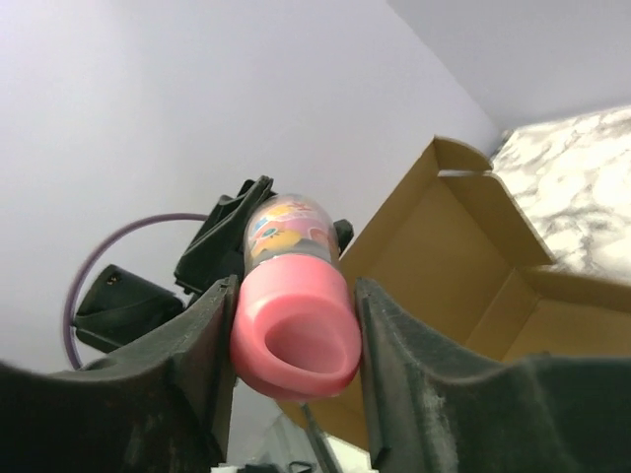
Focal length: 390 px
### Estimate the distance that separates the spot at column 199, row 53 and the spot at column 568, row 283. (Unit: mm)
658 millimeters

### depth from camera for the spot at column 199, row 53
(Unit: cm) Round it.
67 centimeters

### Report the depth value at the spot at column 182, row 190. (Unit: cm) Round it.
69 centimeters

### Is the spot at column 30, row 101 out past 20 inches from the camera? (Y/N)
Y

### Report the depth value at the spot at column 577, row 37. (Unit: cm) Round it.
56 centimeters

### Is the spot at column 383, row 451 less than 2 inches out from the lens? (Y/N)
N

